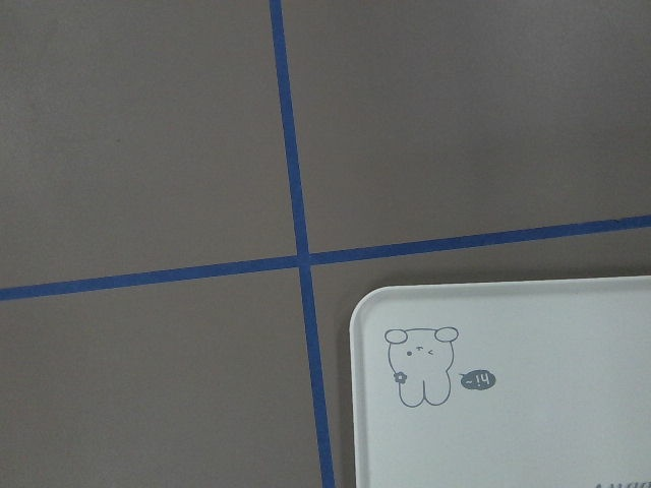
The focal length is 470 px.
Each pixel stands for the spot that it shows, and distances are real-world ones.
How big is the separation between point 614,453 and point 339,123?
35.1 cm

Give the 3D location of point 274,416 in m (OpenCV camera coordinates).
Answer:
(-0.042, 0.137, 0.381)

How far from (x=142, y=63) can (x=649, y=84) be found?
1.428 feet

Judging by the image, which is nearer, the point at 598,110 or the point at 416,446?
the point at 416,446

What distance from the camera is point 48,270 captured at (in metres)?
0.389

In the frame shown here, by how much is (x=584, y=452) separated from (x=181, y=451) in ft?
1.061

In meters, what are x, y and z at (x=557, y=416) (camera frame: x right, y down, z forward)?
(0.187, 0.137, 0.380)

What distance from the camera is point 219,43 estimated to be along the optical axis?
1.328 feet

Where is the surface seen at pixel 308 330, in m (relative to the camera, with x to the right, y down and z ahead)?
(-0.014, 0.069, 0.386)

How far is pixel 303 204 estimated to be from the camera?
395 millimetres

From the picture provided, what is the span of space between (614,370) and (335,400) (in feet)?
0.749

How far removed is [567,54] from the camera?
0.407 metres

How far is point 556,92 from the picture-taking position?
404mm

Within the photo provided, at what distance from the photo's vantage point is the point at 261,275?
0.390 m

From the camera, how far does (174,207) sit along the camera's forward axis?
39.4 cm

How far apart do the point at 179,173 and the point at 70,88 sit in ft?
0.391

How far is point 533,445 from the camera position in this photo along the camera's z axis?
37.9 cm

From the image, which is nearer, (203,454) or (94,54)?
(203,454)

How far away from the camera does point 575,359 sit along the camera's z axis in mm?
384

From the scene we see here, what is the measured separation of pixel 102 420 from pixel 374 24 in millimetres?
400
